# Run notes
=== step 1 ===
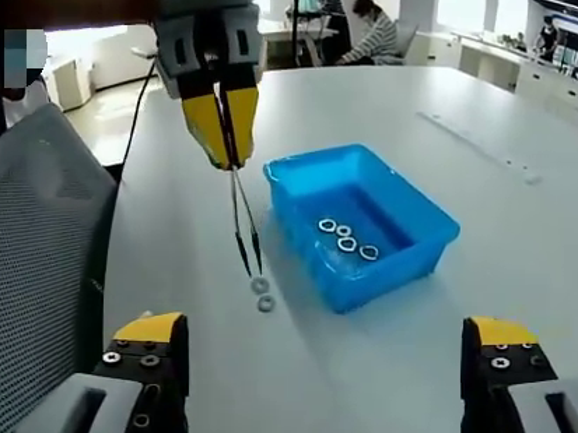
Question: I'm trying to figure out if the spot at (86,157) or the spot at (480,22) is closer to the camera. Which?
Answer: spot at (86,157)

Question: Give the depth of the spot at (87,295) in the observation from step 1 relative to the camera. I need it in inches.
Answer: 9.7

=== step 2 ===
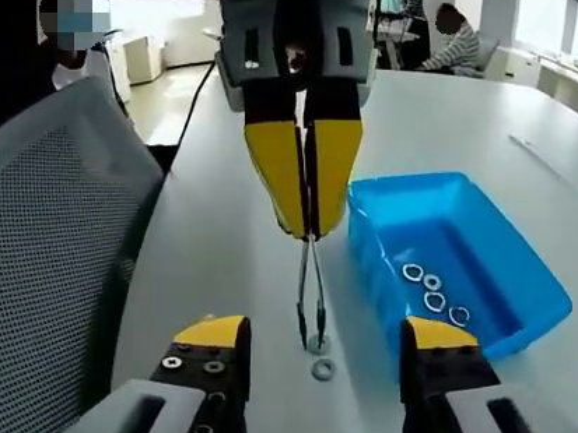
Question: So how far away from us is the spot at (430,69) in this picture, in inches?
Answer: 72.1

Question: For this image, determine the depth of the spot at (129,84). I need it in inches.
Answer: 124.2

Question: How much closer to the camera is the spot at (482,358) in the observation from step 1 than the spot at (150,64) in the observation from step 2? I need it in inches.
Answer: 130.5

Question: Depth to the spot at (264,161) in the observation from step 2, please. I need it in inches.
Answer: 4.5

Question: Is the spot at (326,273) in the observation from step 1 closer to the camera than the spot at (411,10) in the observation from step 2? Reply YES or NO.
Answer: YES

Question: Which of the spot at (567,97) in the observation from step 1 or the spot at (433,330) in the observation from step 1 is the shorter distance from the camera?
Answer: spot at (433,330) in the observation from step 1

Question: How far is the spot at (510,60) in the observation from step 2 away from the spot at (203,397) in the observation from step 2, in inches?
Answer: 160.3

